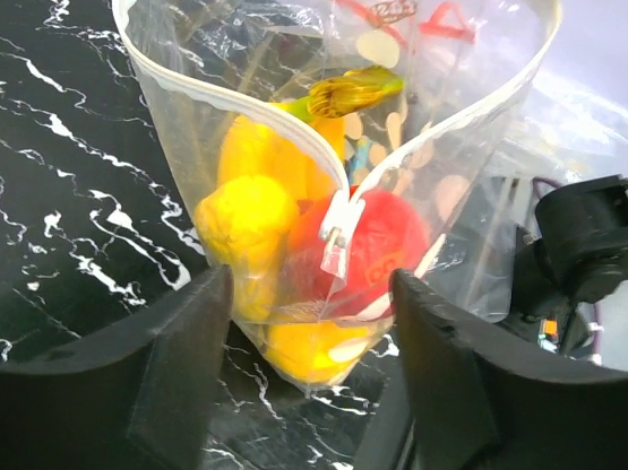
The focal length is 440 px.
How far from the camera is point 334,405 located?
334mm

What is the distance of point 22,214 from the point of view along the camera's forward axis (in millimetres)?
330

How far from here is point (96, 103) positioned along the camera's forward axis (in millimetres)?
412

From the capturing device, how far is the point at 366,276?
0.599 feet

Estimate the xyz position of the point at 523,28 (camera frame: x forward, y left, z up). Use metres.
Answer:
(0.178, -0.086, 0.085)

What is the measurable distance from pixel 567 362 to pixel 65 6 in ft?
1.879

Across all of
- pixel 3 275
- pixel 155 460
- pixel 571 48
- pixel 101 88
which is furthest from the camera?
pixel 571 48

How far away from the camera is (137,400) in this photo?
0.262 feet

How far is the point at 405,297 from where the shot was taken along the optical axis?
137 mm

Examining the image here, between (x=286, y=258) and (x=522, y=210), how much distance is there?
1.334 ft

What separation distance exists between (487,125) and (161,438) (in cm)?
14.7

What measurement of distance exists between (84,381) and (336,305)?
140 mm

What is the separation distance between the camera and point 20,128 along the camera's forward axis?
370 millimetres

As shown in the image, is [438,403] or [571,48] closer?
[438,403]

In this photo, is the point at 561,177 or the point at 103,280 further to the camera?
the point at 561,177

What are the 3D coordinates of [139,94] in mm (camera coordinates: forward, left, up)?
(438, 174, 141)

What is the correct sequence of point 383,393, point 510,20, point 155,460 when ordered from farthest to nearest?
point 383,393 → point 510,20 → point 155,460

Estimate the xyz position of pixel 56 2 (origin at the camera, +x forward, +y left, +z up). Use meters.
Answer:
(0.469, 0.279, 0.251)

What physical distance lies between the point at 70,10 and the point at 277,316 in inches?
17.56

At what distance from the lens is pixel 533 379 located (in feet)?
0.199

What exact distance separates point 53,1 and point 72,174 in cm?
24.2

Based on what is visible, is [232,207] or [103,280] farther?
[103,280]

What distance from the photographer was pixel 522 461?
0.213 ft
